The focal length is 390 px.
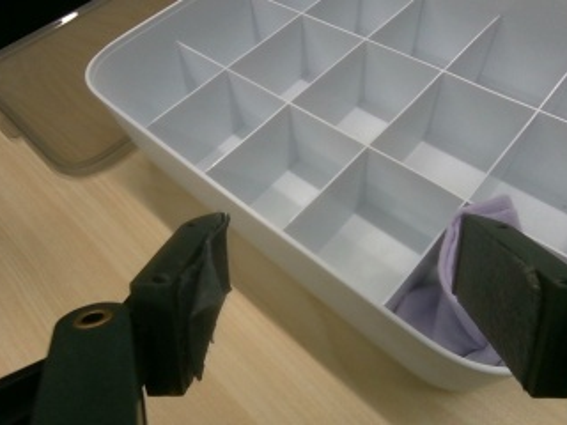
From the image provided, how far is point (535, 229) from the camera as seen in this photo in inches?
9.06

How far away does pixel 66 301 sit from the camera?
0.842ft

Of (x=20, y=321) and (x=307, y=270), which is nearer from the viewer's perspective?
(x=307, y=270)

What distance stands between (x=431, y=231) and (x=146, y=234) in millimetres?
191

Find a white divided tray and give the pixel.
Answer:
(390, 151)

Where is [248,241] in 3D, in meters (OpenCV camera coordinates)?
(-0.023, 0.020, 0.260)

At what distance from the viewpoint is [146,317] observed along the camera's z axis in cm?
6.8

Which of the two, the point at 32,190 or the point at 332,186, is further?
the point at 32,190

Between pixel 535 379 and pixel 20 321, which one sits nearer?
pixel 535 379

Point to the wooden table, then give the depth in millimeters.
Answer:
[27, 266], 277 millimeters

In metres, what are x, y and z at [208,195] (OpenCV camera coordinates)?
(-0.043, -0.010, 0.223)

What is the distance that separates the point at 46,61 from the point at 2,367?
0.31 meters

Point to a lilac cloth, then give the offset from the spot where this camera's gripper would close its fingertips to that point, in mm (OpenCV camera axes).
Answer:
(450,321), offset (61, 43, 59)

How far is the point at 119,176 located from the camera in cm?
30.9

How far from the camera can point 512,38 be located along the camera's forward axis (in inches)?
10.44

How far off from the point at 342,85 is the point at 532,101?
146 mm

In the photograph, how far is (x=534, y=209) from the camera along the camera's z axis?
23.7 cm

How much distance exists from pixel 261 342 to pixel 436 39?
0.27m

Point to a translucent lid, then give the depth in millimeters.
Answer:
(54, 98), 373 millimeters

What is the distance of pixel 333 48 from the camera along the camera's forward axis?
0.972ft

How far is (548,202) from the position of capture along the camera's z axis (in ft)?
0.78
